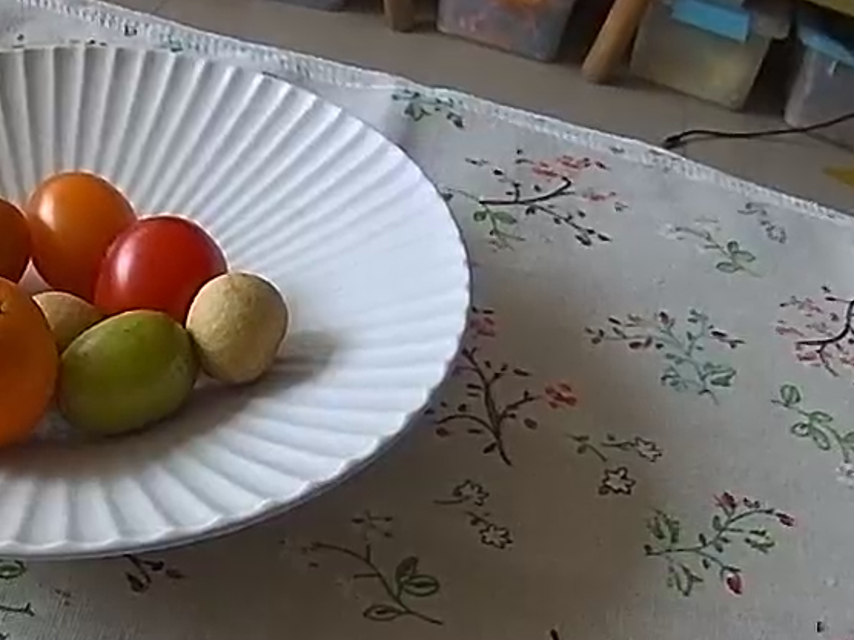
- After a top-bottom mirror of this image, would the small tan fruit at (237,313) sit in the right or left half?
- left
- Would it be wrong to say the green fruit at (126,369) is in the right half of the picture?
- yes
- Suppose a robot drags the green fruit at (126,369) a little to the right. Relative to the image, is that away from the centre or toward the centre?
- toward the centre
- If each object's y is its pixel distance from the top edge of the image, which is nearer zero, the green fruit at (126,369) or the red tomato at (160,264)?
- the red tomato
